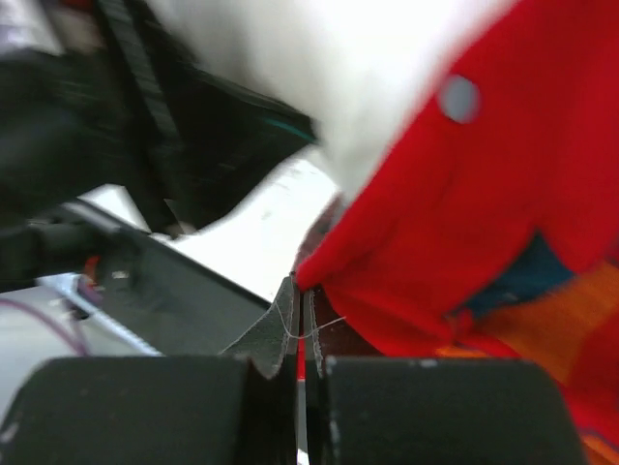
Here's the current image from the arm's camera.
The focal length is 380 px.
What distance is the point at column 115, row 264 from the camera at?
18.3 in
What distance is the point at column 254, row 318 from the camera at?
15.1 in
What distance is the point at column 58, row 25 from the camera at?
4.0 in
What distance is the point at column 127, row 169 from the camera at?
5.2 in
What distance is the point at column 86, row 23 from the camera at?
4.0 in
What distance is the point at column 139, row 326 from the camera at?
18.1 in
